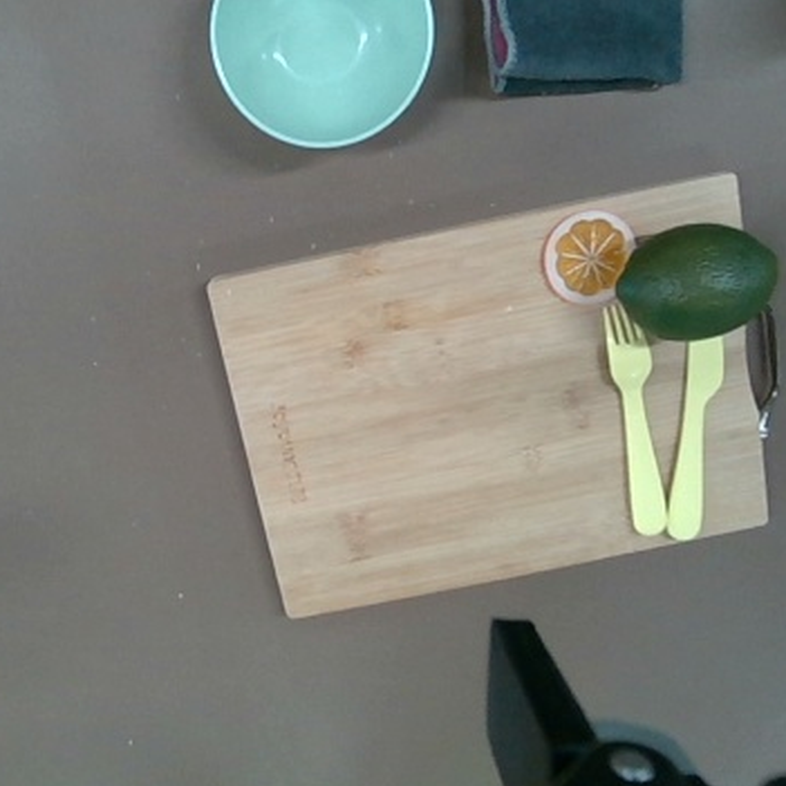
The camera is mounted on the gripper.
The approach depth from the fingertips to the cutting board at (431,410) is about 388 mm.
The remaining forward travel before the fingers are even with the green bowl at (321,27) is 363 mm.
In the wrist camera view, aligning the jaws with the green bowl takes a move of 27 mm to the right and 191 mm up.
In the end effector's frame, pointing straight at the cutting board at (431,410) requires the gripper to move down.
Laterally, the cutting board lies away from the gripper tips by 99 mm to the right.
